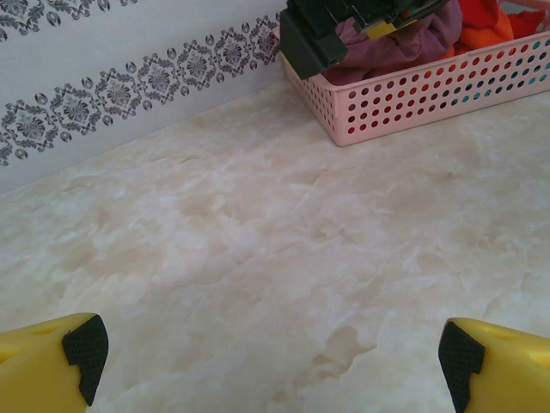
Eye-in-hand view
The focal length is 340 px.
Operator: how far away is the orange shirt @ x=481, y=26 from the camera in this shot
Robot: The orange shirt @ x=481, y=26 sits about 396mm away.
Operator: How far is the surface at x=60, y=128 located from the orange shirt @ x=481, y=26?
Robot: Looks like 550mm.
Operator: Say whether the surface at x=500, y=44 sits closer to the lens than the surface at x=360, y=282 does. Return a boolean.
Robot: false
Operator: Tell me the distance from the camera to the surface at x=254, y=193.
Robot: Looks like 378mm.
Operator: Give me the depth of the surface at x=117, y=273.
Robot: It's 325mm away.
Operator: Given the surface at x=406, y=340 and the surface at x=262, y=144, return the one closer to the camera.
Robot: The surface at x=406, y=340, by the look of it.
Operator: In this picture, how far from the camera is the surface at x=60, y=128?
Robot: Close to 456mm.
